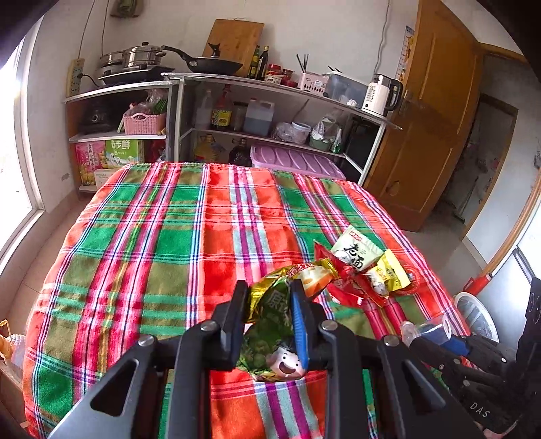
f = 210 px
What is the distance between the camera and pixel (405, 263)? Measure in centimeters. ~29.2 cm
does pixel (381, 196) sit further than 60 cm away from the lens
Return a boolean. True
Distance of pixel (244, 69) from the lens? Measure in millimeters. ~912 mm
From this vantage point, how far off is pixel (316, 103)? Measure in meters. ~1.159 m
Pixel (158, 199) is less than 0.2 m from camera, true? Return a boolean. False
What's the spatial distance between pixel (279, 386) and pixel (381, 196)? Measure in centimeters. ~140.5 cm
